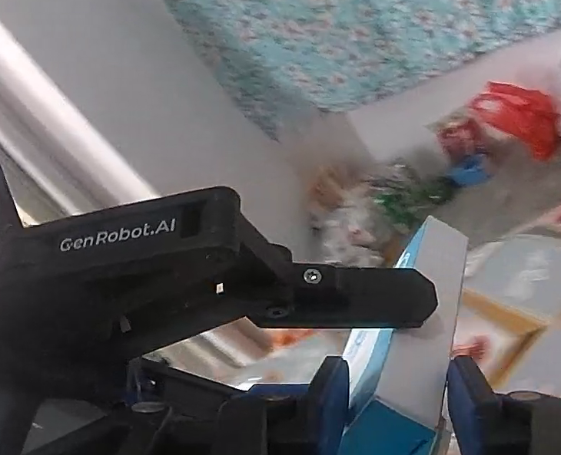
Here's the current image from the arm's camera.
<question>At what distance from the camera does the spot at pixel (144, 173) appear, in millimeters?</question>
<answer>It's roughly 1744 millimeters from the lens.</answer>
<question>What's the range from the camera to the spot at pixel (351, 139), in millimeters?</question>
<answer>It's about 2026 millimeters away.</answer>
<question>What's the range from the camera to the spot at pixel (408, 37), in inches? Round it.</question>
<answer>67 inches, roughly.</answer>
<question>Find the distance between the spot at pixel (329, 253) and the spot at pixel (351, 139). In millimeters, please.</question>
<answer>It's about 415 millimeters.</answer>
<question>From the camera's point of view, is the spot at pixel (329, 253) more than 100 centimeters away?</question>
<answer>yes</answer>
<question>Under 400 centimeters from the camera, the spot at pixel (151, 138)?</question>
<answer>yes</answer>
